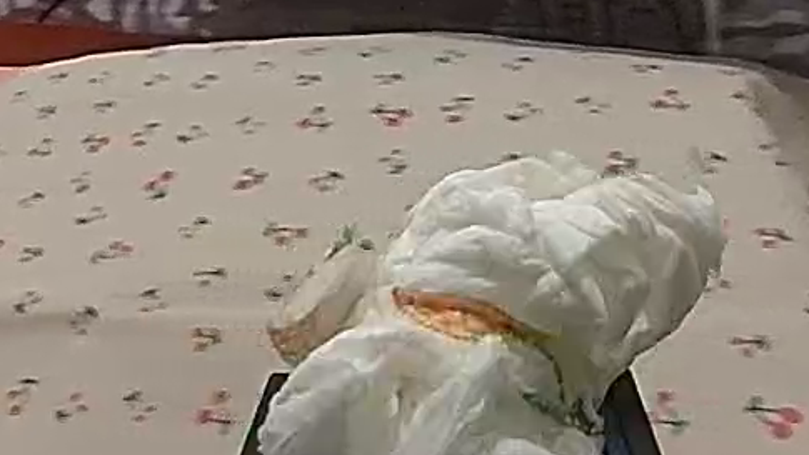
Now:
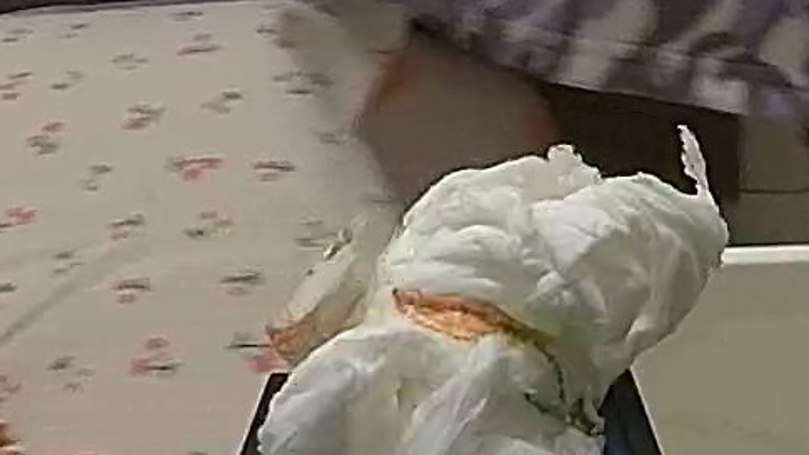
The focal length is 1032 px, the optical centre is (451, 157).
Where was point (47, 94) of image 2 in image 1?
[498, 122]
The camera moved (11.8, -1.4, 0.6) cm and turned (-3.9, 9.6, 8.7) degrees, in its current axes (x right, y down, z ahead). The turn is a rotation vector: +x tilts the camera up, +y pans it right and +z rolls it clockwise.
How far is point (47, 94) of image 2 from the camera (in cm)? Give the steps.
Same point in image 1: (498, 122)
Lens distortion: too large to triangulate
Depth by eye ≈ 42.0 cm
